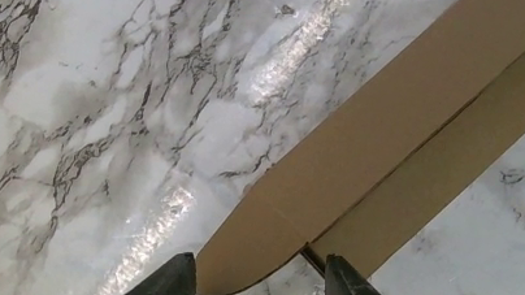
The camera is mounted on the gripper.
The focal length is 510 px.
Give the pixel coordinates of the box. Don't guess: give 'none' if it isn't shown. 446,94
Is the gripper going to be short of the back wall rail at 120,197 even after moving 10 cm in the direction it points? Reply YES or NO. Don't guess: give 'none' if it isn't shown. none
